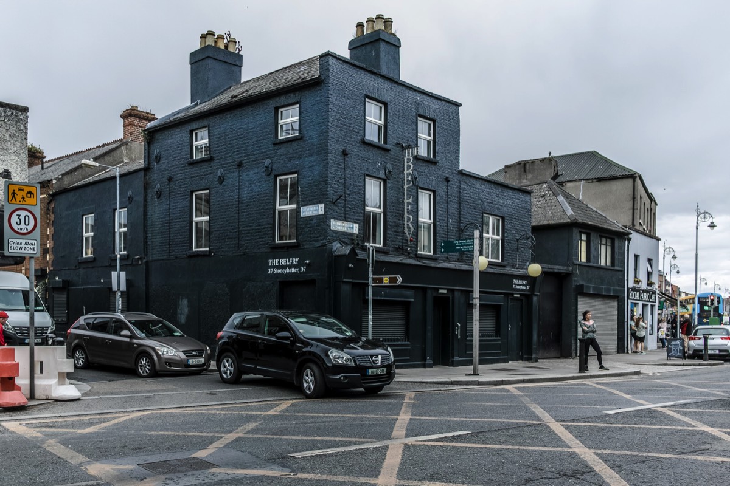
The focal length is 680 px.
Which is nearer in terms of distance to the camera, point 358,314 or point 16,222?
point 16,222

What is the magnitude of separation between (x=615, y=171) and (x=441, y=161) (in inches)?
797

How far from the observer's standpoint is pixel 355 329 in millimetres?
18656

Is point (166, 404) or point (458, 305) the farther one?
point (458, 305)

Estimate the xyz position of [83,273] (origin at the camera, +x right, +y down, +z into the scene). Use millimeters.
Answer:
(-10975, 1175, 26578)

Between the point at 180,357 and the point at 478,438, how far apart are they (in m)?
9.68

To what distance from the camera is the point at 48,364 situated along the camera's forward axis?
40.0 ft

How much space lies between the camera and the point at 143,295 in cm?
2359

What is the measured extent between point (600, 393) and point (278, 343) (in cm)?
668

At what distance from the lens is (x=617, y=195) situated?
37031mm

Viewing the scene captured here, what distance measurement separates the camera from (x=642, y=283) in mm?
34000

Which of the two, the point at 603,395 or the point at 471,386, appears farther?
the point at 471,386

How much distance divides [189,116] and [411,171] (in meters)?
7.58

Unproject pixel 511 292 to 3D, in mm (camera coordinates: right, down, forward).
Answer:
(5212, 1759, 24172)

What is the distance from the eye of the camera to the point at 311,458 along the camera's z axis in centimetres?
720

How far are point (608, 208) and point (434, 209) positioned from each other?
19077 millimetres

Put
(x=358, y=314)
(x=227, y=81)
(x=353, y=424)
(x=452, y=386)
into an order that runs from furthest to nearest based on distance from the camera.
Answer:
1. (x=227, y=81)
2. (x=358, y=314)
3. (x=452, y=386)
4. (x=353, y=424)

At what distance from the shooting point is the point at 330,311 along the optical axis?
59.8 ft

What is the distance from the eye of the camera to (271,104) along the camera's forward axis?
2031cm

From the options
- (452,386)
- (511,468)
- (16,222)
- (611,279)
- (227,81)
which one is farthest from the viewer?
(611,279)

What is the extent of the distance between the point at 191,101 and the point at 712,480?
22178 mm

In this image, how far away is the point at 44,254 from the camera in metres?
29.4

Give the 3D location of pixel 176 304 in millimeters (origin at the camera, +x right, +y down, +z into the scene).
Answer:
(-6226, 2022, 22531)
